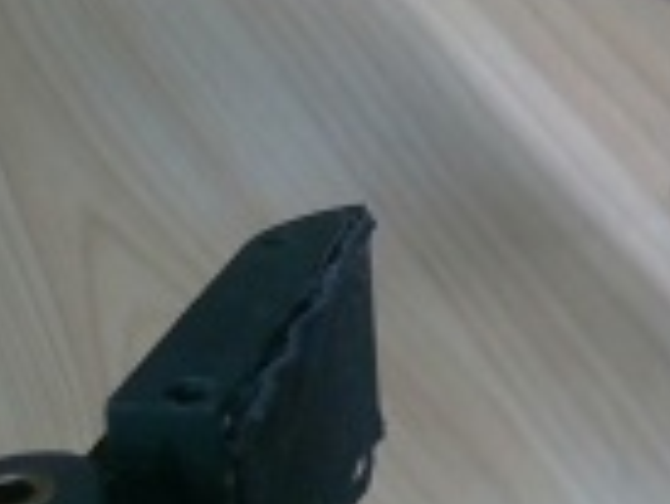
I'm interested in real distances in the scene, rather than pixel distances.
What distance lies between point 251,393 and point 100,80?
0.22 m

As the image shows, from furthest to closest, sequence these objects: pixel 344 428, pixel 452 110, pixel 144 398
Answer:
pixel 452 110
pixel 344 428
pixel 144 398

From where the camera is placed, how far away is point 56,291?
10.00 inches

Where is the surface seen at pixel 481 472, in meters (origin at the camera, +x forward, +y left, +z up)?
(0.216, -0.030, -0.044)

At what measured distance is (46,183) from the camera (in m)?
0.27

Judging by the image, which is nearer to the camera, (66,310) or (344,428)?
(344,428)

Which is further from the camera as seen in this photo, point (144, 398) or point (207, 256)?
point (207, 256)

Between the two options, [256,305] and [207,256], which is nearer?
[256,305]

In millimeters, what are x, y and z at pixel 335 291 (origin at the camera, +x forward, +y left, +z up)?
(91, 0, -3)

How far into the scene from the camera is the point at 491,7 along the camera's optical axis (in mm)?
282

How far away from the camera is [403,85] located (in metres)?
0.27

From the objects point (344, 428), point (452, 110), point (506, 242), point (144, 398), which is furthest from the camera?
point (452, 110)

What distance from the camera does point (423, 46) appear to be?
0.909ft

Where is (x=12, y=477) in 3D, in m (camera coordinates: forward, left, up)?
(0.075, 0.020, -0.014)

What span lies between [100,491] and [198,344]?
1.3 centimetres

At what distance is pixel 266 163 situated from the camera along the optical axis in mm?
264

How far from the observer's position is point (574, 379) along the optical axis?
0.22 meters

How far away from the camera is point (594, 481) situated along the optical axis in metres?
0.21

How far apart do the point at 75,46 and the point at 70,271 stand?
0.07 m

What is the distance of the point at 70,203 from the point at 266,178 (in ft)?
0.14

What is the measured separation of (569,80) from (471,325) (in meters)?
0.07

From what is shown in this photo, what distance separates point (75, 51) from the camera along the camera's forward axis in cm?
29.2
